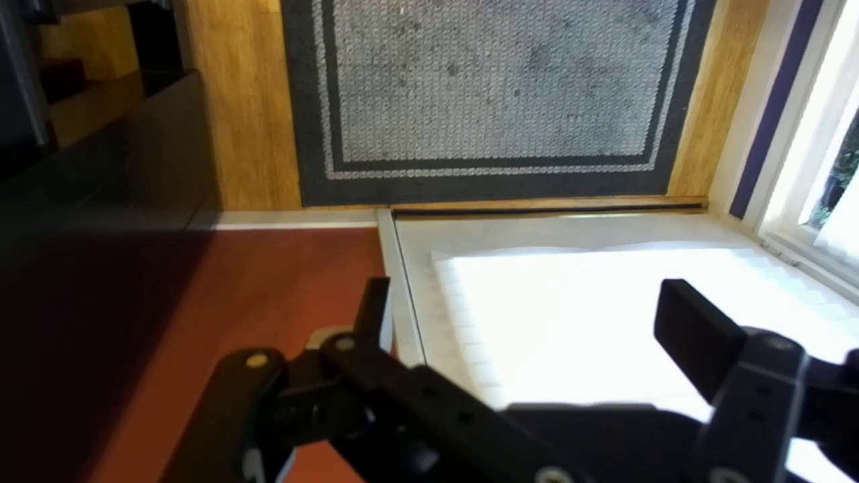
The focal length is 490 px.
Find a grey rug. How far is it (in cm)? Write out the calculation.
Pixel: (472, 99)
Endpoints: (292, 102), (688, 102)
Size in pixels = 688 - 292 = 396 px
True size ≈ 116.1 cm
Distance from the camera = focal length * true size / size in pixels = 490 * 116.1 / 396 = 143.7 cm
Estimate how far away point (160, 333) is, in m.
0.944
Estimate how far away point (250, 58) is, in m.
1.222
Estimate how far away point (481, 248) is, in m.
1.340
